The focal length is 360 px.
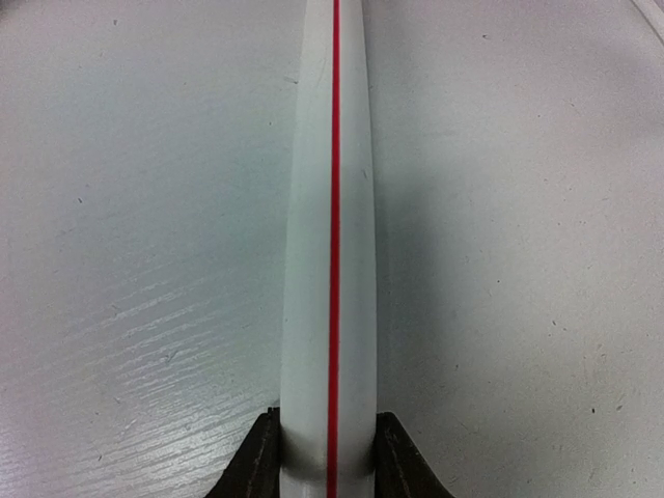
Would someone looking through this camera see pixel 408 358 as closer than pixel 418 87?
Yes

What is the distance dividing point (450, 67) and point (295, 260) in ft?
0.392

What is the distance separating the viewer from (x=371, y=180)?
0.119m

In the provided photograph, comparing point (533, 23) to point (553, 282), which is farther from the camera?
point (533, 23)

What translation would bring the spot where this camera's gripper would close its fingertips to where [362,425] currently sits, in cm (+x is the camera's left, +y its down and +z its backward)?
(-0.8, -0.3, 0.4)

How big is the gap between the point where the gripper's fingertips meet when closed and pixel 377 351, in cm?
2.7

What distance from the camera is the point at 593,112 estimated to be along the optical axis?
0.153m

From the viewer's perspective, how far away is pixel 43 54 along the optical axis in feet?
0.456

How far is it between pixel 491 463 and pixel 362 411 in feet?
0.171

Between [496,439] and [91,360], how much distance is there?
136 millimetres

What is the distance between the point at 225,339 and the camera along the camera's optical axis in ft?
0.338

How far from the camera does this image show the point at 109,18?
14.9cm

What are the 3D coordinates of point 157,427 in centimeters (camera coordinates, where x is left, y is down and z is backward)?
(5.1, 5.5, -9.2)

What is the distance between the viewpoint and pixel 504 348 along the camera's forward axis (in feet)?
0.355

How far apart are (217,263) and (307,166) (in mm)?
44

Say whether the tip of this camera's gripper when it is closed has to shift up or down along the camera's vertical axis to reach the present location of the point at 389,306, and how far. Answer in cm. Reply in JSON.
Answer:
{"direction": "up", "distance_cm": 3.3}

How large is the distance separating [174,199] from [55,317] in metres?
0.061

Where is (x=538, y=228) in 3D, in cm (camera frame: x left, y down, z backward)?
(-8.5, -0.8, -12.4)

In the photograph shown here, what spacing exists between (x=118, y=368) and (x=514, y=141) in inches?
6.91

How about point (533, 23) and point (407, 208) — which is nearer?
point (407, 208)

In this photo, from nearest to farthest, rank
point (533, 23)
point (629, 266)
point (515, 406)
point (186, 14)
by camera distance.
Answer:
1. point (515, 406)
2. point (629, 266)
3. point (186, 14)
4. point (533, 23)

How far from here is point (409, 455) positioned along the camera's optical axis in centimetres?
7.1

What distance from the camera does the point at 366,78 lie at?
0.135m

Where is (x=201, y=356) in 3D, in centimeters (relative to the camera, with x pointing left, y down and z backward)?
(3.7, 3.2, -10.1)

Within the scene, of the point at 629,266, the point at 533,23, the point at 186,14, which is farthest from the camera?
the point at 533,23

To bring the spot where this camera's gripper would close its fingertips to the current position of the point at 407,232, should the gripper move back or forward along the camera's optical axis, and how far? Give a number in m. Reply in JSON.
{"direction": "forward", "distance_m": 0.024}

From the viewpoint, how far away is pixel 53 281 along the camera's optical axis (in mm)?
102
